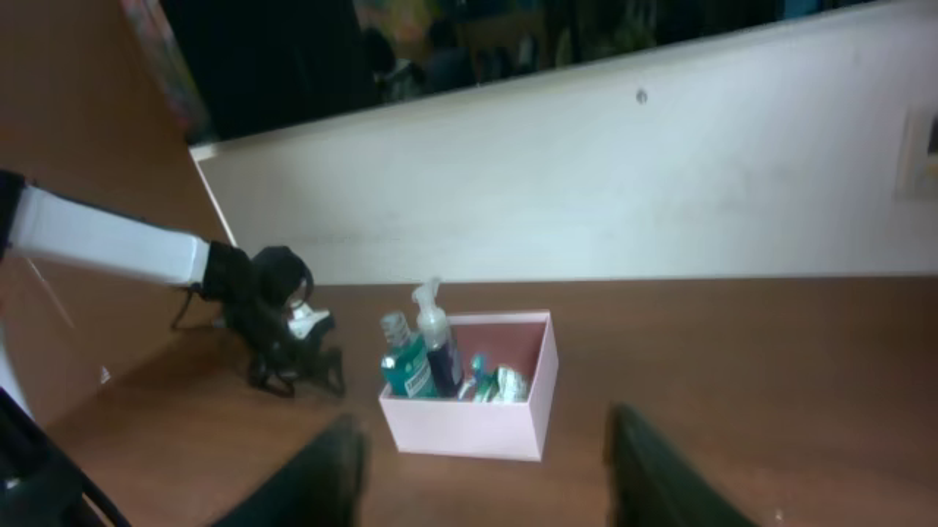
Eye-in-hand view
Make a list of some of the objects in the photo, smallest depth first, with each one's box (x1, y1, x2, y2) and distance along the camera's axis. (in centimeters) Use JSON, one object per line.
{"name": "green mouthwash bottle", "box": [381, 312, 437, 398], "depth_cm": 59.9}
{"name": "clear pump bottle", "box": [412, 278, 463, 398], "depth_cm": 67.9}
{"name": "pink box", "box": [380, 312, 558, 461], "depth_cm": 71.9}

